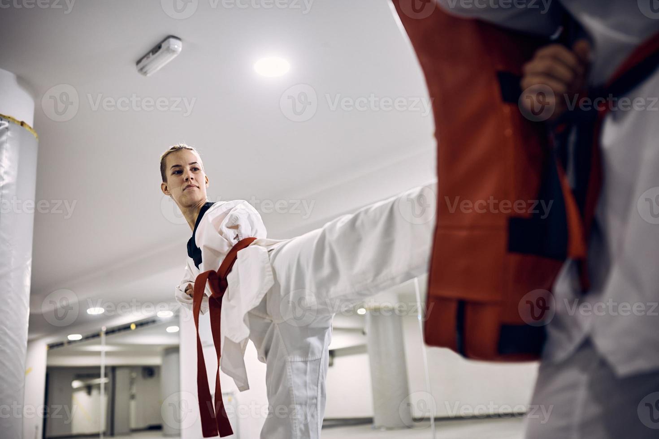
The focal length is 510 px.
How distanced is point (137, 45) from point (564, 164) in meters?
2.27

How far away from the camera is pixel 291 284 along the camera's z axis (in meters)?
1.17

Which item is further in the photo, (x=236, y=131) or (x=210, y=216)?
(x=236, y=131)

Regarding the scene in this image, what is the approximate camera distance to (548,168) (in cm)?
64

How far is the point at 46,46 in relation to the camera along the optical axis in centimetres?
237

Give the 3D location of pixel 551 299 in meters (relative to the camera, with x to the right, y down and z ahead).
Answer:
(0.26, 0.10, 0.61)

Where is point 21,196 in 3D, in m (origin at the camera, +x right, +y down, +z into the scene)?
(-1.39, -0.10, 2.30)

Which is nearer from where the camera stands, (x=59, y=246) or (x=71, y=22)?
(x=71, y=22)

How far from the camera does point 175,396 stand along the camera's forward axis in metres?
6.84

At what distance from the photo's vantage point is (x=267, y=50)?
2.58 m

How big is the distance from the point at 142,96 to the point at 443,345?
2642 millimetres

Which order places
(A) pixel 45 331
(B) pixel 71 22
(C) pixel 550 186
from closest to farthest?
(C) pixel 550 186 → (B) pixel 71 22 → (A) pixel 45 331

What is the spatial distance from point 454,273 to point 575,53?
30 cm

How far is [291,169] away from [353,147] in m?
0.56

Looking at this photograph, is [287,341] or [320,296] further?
[287,341]

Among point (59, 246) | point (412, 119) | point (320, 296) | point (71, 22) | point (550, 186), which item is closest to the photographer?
point (550, 186)

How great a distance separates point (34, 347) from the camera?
344 inches

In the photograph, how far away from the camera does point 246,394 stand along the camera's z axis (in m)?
6.02

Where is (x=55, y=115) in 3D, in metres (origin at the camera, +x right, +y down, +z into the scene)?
(-1.56, -0.59, 2.91)

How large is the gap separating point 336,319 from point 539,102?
13.6ft

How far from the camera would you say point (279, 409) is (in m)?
1.28

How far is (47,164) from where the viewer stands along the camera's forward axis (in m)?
3.53

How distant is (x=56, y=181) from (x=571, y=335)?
396cm
